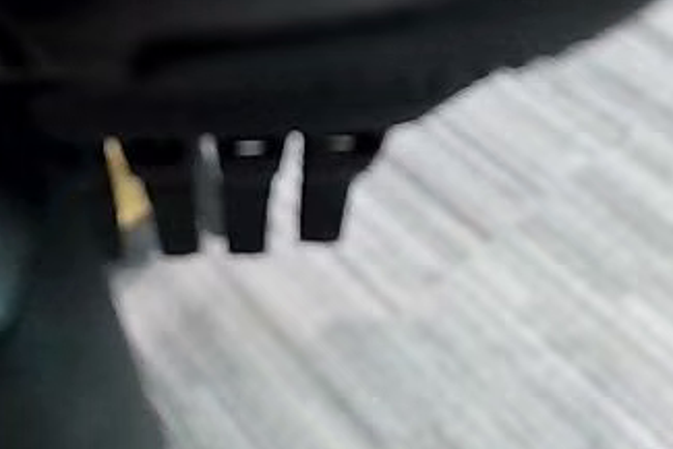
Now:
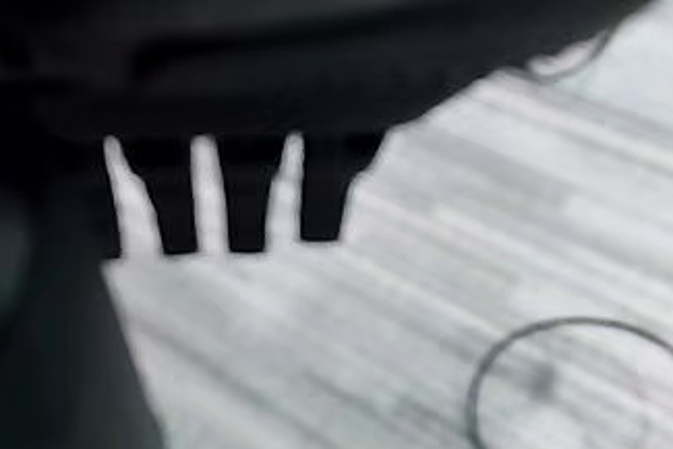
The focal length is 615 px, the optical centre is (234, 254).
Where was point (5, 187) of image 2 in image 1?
on the gripper
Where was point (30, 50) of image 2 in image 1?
on the gripper
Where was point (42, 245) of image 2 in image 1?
on the gripper
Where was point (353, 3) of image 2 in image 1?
on the gripper
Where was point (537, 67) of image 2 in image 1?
out of view
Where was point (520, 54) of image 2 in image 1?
on the gripper
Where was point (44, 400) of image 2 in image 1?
on the gripper
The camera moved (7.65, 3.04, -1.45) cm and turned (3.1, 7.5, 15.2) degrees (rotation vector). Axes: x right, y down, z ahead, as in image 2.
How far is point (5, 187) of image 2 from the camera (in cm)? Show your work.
Same point in image 1: it moves with the camera, so can't triangulate
Depth ≈ 6.6 cm
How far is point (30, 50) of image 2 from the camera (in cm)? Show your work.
Same point in image 1: it moves with the camera, so can't triangulate
Depth ≈ 5.5 cm
